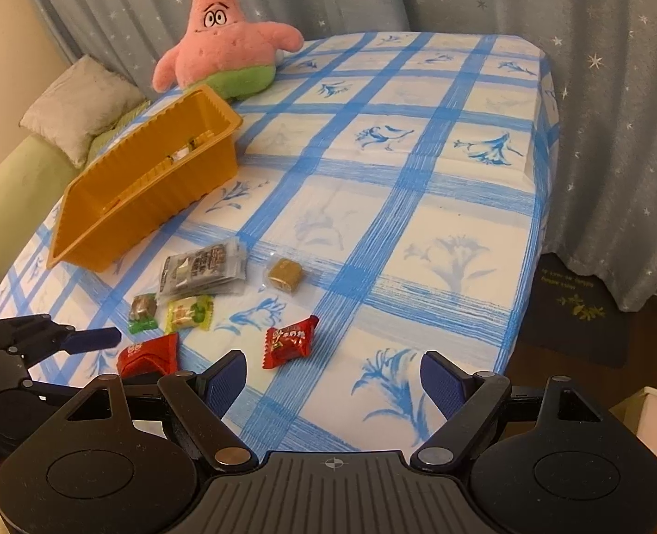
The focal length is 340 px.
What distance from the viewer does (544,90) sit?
1.149 ft

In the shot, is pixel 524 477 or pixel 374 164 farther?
pixel 374 164

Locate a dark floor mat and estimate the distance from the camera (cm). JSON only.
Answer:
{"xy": [571, 305], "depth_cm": 85.9}

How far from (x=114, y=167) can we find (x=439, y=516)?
551mm

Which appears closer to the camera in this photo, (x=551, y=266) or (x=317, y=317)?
(x=317, y=317)

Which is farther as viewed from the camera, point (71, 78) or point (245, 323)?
point (71, 78)

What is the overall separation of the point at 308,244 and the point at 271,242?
3.6 cm

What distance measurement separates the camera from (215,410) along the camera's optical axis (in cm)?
9.4

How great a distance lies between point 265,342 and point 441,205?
0.17 meters

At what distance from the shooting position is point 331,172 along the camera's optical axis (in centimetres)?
32.4

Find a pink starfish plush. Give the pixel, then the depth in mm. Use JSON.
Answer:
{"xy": [224, 41], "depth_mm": 417}

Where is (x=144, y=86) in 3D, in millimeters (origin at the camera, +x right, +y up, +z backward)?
(-750, 738, -1126)

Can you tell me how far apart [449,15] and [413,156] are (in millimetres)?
495

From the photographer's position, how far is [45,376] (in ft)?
0.93

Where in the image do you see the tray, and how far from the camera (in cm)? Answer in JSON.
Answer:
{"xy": [117, 226], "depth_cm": 32.4}

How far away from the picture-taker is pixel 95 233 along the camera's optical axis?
308mm

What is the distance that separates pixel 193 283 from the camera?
0.863ft

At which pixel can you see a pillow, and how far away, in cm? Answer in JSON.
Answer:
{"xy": [80, 111], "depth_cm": 99.4}

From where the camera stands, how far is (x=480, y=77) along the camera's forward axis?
0.37 meters

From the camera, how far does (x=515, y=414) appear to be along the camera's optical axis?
2.98 inches

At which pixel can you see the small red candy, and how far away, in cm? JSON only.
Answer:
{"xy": [288, 341], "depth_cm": 20.7}

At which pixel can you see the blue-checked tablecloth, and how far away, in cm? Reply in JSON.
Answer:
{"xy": [427, 213], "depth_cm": 26.0}

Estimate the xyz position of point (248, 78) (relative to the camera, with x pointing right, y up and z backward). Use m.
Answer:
(-0.124, 0.291, -0.468)
